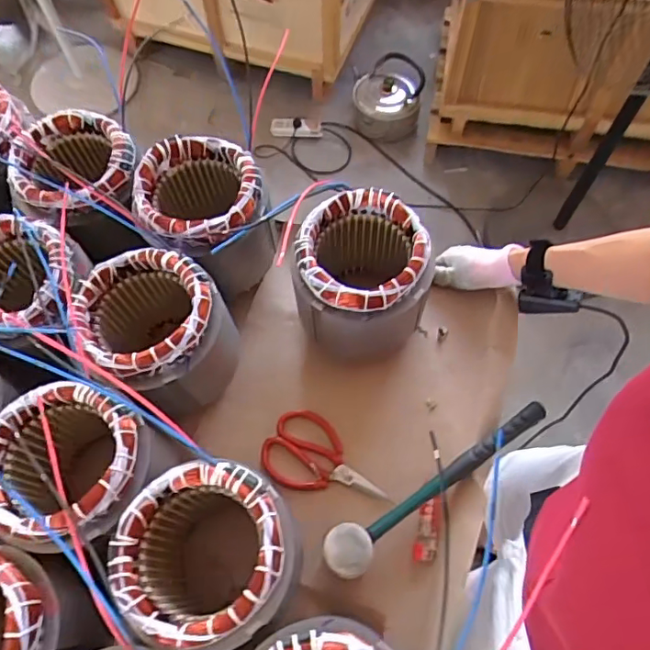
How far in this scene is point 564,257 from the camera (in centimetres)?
58.1

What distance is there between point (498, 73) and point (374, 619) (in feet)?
4.797

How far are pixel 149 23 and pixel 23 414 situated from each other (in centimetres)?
166.9

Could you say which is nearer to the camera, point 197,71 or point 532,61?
point 532,61

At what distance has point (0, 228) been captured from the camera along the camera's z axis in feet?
1.927

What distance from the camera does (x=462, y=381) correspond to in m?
0.650

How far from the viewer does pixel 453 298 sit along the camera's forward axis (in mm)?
695

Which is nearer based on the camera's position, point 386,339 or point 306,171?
point 386,339

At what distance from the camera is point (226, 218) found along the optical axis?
0.578 m

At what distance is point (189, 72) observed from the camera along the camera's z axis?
1.860 metres

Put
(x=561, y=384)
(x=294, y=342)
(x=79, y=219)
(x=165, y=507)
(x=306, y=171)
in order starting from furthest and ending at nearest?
(x=306, y=171)
(x=561, y=384)
(x=294, y=342)
(x=79, y=219)
(x=165, y=507)

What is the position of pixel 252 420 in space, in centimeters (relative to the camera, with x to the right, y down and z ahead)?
(-8.6, 11.4, 64.6)

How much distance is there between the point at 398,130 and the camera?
69.72 inches

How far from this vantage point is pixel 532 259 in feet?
2.016

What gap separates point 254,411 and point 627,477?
1.447 ft

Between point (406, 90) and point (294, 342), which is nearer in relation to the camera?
point (294, 342)

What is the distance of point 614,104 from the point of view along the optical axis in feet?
4.964

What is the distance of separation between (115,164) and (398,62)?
5.186 ft

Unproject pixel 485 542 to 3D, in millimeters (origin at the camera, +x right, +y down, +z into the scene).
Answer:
(167, 226, 562)

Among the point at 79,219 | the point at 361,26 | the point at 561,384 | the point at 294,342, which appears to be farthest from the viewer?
the point at 361,26

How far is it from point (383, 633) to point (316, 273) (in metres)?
0.366

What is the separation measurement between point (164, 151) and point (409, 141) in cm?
132.5

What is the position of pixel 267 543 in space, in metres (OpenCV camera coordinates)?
(-0.047, 0.180, 0.446)
